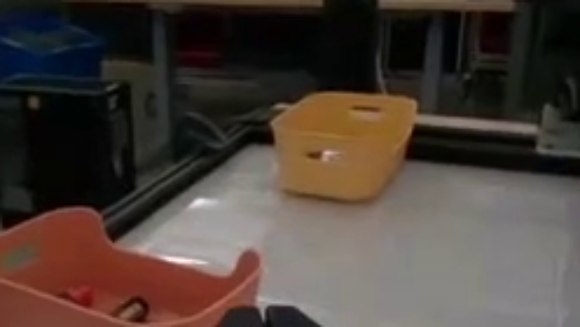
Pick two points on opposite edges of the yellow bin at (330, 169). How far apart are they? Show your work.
Actual span ~ 10.9 cm
Edge pixels: (277, 147), (405, 147)
Span in pixels = 405 - 277 = 128 px
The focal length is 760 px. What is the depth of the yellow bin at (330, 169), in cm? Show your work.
Distance = focal length * actual span / span in pixels = 760 * 10.9 / 128 = 64.7 cm
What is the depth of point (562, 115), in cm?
74.5
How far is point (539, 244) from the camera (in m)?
0.552
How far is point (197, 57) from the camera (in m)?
3.706
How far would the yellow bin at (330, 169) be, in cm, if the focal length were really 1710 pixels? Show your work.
Distance = focal length * actual span / span in pixels = 1710 * 10.9 / 128 = 145.6 cm
